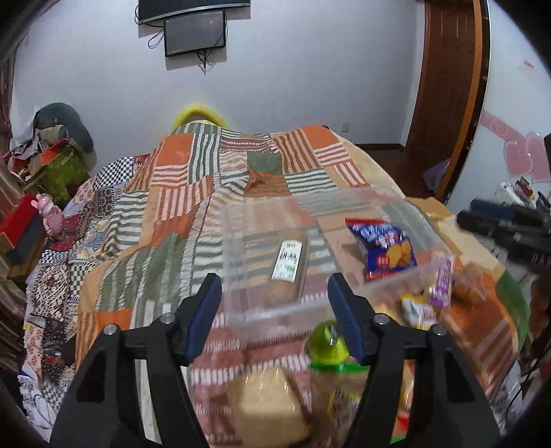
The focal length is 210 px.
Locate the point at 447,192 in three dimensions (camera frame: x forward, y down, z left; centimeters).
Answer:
(107.1, -20.8, -115.2)

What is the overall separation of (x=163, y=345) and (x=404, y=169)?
2195 millimetres

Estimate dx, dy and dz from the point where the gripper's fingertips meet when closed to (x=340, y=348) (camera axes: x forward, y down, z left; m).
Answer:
(0.034, 0.080, -0.059)

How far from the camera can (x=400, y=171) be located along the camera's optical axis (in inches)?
67.38

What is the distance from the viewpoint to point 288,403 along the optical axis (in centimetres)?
12.4

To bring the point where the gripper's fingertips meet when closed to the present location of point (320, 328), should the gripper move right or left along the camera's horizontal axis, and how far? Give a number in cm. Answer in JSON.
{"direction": "right", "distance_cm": 4.1}

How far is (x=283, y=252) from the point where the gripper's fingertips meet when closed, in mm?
123

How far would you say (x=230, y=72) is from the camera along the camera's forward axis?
3.829 feet

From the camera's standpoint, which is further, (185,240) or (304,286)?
(185,240)

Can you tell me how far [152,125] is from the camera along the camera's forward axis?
1217 mm

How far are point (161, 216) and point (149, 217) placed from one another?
3.3 cm

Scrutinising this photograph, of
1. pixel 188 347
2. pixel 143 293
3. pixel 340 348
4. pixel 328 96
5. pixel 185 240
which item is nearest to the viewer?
pixel 188 347

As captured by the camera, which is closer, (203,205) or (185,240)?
(185,240)

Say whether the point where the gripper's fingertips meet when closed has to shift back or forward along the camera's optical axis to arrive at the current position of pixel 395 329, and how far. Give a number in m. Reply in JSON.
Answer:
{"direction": "back", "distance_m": 0.067}

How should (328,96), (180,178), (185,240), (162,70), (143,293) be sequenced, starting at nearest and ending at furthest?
(143,293) < (185,240) < (180,178) < (162,70) < (328,96)

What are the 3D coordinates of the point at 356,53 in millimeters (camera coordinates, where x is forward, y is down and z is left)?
(1240, -1408, -669)

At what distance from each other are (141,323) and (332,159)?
639 millimetres

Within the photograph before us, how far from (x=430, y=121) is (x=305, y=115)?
1.302 m

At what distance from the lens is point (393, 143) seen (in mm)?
2033

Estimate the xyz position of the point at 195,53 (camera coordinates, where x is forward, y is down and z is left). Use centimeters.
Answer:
(98.4, -111.8, 53.1)

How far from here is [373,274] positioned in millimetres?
235

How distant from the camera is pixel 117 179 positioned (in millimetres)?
742

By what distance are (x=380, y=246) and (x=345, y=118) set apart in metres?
1.813

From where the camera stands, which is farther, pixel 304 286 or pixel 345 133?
pixel 345 133

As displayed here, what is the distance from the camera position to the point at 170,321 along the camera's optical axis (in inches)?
2.80

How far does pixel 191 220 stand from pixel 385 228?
12.45 inches

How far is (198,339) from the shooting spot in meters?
0.072
